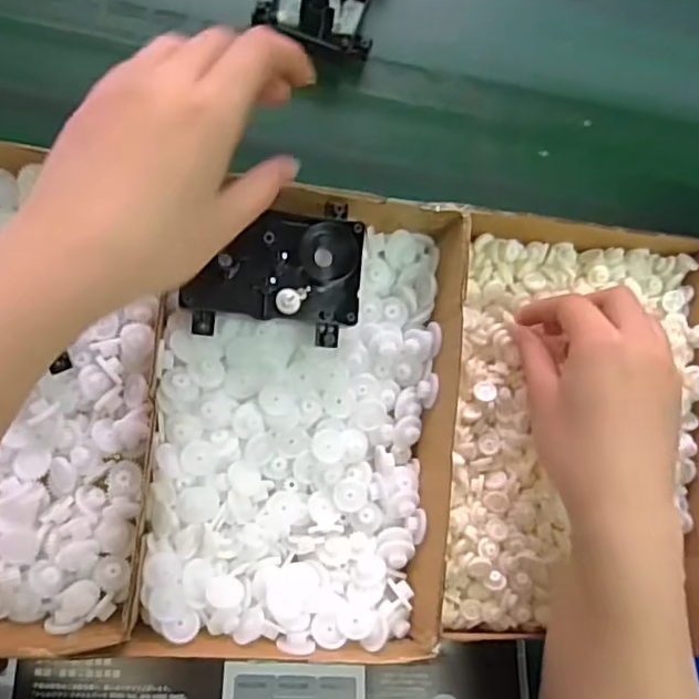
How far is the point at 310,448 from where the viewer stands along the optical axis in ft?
1.215

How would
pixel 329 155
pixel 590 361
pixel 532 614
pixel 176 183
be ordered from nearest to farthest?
1. pixel 176 183
2. pixel 590 361
3. pixel 532 614
4. pixel 329 155

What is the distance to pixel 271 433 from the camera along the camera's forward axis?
36.8 cm

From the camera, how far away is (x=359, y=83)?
18.03 inches

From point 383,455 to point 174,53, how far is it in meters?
0.239

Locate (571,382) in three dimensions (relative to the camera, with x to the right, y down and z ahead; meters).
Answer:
(0.114, 0.019, 0.334)

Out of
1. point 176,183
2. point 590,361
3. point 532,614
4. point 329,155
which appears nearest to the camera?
point 176,183

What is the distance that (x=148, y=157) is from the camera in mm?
235

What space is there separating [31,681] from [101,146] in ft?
0.978

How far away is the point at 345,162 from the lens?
455 mm

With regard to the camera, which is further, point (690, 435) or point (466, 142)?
point (466, 142)

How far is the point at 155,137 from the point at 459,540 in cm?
27.3

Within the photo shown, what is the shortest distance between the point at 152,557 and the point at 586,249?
0.329m

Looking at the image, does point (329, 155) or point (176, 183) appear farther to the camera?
point (329, 155)

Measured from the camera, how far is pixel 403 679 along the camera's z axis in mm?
374

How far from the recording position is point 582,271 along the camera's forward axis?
414 mm

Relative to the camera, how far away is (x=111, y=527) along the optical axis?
1.104ft

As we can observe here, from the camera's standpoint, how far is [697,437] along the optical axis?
402 mm

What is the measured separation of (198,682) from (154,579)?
0.422 feet

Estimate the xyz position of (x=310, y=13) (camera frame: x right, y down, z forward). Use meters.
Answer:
(-0.028, -0.218, 0.433)

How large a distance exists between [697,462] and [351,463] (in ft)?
0.701

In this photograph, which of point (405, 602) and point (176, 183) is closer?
point (176, 183)

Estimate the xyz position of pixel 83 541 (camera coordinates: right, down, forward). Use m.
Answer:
(-0.149, 0.108, 0.327)
